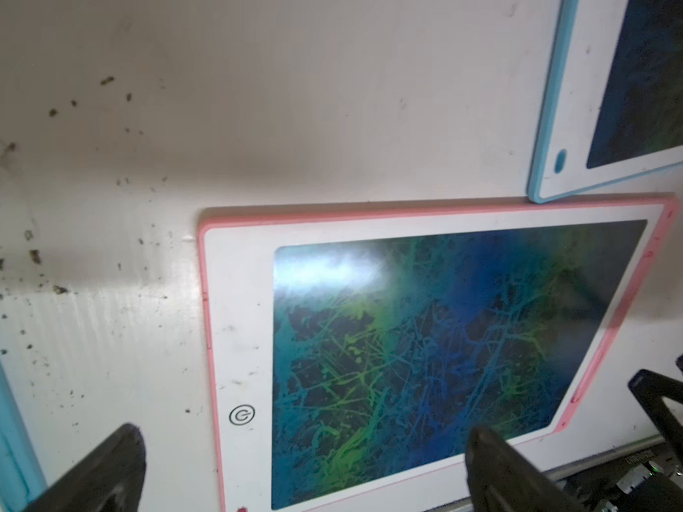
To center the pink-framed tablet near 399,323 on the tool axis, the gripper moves 5.1 centimetres right and 2.1 centimetres down.
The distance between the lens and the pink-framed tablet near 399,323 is 17.6 centimetres.
